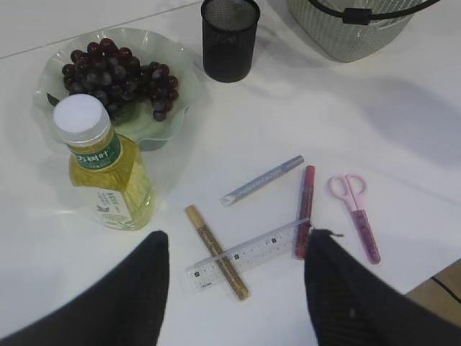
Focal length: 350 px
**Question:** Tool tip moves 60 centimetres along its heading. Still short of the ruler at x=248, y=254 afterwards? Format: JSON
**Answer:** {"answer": false}

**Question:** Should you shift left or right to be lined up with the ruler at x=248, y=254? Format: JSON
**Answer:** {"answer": "right"}

